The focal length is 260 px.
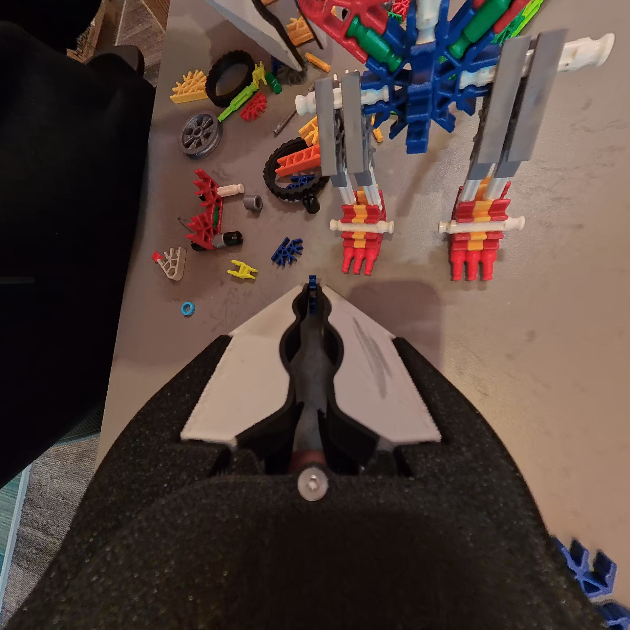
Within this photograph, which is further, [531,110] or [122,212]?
[122,212]

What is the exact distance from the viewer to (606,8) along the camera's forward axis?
0.429 ft

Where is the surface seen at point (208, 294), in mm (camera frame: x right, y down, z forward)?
(-74, -14, 183)

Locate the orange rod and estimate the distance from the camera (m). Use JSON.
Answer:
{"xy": [317, 63], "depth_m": 0.183}

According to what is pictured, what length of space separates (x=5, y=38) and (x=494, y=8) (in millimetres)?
276

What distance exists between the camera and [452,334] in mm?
128

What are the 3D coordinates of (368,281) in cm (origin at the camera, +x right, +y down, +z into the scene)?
(3.0, -1.9, 14.7)

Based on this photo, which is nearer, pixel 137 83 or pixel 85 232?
pixel 85 232

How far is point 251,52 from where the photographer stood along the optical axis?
0.212 m

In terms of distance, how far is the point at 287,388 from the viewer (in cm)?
7.6

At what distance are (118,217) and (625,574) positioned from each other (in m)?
0.331

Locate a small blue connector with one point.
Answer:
[312,284]

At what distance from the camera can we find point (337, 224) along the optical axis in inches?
5.53

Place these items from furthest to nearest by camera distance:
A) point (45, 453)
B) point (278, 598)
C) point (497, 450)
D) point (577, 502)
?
point (45, 453), point (577, 502), point (497, 450), point (278, 598)

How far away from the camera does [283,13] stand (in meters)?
0.207

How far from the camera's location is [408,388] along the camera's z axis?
77 mm

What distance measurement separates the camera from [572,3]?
13.7cm

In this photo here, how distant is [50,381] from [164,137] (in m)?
0.210
